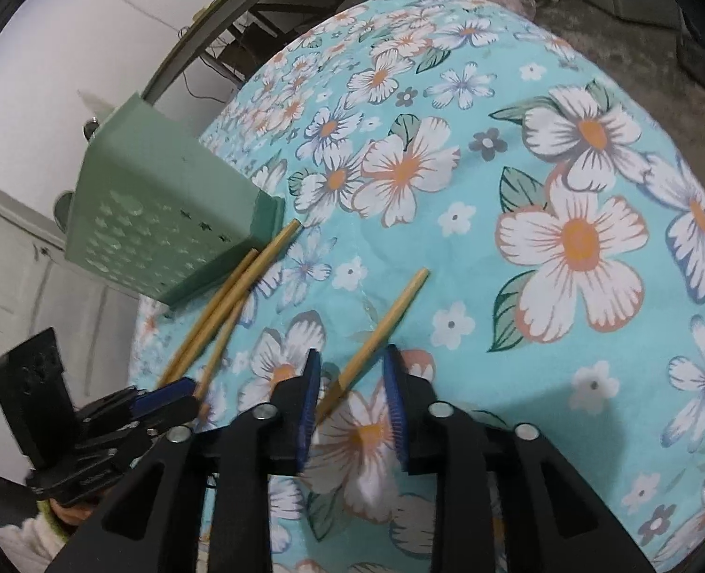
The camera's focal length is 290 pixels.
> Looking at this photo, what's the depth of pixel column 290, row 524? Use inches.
Maybe 4.2 in.
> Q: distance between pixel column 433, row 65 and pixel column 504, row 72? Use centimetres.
Roughly 5.7 cm.
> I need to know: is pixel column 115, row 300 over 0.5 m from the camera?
Yes.
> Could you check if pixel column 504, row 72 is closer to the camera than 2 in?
No.
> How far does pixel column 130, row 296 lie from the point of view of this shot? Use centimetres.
The camera is 129.4 cm from pixel column 130, row 296.
